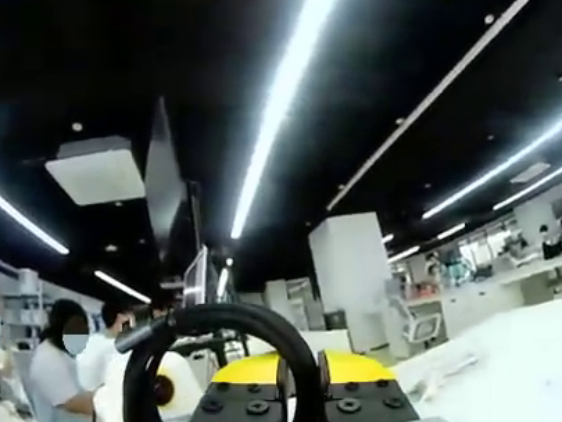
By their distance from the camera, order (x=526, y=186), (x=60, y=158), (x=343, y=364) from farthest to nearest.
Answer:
(x=526, y=186) > (x=60, y=158) > (x=343, y=364)

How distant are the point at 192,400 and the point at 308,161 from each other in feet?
11.639

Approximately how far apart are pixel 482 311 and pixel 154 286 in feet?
17.080

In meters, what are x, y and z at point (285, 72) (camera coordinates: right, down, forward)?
(0.015, -1.080, 2.120)

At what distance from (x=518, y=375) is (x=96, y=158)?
309.6cm

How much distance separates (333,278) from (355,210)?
132.9 centimetres

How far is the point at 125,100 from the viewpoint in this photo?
2.159 meters

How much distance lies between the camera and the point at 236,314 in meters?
0.105

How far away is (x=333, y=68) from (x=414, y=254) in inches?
166.11

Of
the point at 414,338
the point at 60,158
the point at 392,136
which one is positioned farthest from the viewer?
the point at 392,136

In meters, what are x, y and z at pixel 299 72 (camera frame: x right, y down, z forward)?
(0.124, -1.094, 2.141)

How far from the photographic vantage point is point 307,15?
1.693 metres

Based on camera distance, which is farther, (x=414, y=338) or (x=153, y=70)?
(x=414, y=338)

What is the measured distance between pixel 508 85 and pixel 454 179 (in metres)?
2.340

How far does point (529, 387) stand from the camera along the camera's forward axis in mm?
229

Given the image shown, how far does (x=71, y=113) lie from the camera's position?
206.6 cm

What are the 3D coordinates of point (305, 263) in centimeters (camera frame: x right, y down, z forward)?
(48.9, 103.0, 574.5)

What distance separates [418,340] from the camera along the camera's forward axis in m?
2.715

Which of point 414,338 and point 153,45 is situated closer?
point 153,45

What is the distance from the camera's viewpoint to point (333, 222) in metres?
5.233

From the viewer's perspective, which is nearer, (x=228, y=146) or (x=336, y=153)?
(x=228, y=146)

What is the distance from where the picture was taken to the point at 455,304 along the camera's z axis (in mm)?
2373

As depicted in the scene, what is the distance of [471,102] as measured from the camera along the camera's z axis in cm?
268.5
